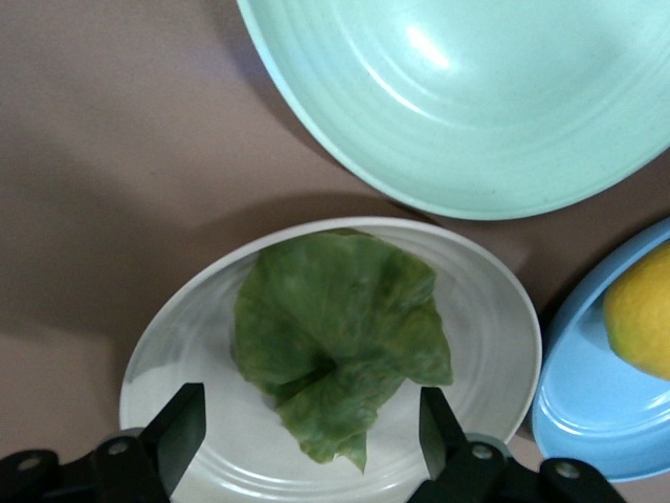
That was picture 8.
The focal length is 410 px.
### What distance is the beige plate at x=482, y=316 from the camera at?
Approximately 20.3 centimetres.

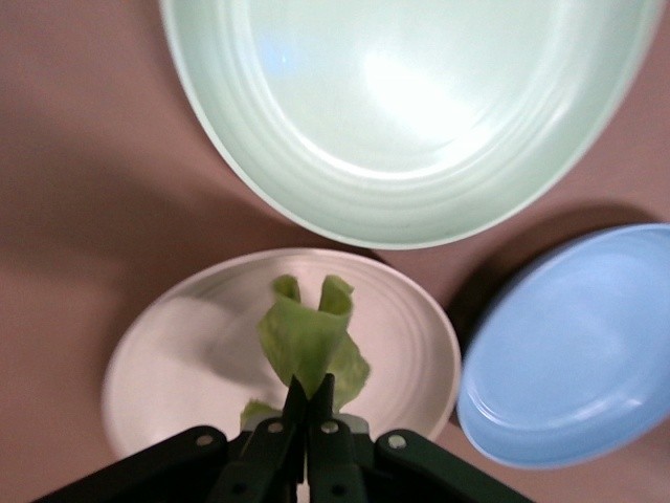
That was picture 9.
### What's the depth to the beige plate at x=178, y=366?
Somewhere near 22.5 centimetres.

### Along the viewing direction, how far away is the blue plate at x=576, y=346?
Looks like 28.4 centimetres.

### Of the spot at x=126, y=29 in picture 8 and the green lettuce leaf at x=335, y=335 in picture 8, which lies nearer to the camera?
The spot at x=126, y=29 in picture 8 is closest.

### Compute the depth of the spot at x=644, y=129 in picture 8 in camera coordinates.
It's roughly 16.0 centimetres from the lens.

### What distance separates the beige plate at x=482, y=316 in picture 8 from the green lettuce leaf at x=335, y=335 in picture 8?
Straight line: 8.3 centimetres.

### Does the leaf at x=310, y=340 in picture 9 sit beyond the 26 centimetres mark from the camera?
nope

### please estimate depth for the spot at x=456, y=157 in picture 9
That's 20.5 centimetres.

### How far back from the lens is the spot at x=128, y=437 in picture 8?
It's 11.4 centimetres away.

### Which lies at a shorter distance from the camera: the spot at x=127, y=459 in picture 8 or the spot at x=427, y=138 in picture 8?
Looks like the spot at x=127, y=459 in picture 8.

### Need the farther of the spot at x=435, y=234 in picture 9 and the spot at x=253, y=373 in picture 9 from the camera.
The farther one is the spot at x=253, y=373 in picture 9.

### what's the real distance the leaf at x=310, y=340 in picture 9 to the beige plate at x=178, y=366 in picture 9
That's roughly 11.0 centimetres.

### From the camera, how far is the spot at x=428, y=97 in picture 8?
15.4 centimetres from the camera.

